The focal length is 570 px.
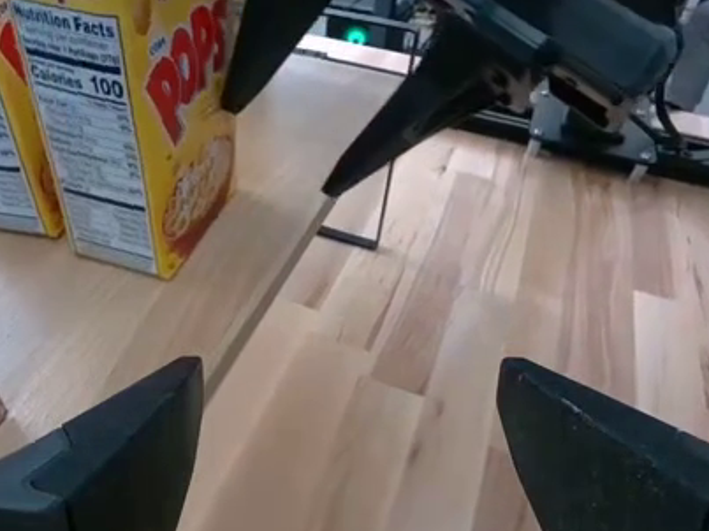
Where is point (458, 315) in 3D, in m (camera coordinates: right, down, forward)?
(0.077, 0.038, 0.434)

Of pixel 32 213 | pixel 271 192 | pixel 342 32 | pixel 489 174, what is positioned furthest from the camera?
pixel 342 32

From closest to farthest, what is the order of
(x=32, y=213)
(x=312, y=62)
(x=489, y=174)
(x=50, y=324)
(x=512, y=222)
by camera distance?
1. (x=50, y=324)
2. (x=32, y=213)
3. (x=312, y=62)
4. (x=512, y=222)
5. (x=489, y=174)

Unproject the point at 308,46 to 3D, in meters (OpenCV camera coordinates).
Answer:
(-0.064, -0.302, 0.793)

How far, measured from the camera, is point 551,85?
209mm

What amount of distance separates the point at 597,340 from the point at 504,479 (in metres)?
0.15

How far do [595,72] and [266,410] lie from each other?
0.27 metres

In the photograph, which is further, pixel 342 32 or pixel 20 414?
pixel 342 32

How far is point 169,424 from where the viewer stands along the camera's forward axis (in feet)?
0.27

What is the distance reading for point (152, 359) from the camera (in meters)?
0.19

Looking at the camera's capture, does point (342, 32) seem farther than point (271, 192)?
Yes

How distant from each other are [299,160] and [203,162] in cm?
8.3

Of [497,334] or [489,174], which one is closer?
[497,334]

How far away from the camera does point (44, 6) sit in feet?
0.51

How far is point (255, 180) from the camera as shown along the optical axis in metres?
0.28

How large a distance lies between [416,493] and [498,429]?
73 millimetres

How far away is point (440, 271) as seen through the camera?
0.47 m

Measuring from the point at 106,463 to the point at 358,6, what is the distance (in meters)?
2.24

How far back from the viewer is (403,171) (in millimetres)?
583

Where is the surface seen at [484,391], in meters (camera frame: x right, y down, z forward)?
(0.085, 0.083, 0.383)

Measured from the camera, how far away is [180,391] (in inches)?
3.44

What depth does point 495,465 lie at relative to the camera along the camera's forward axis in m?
0.34

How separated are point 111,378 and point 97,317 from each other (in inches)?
1.16
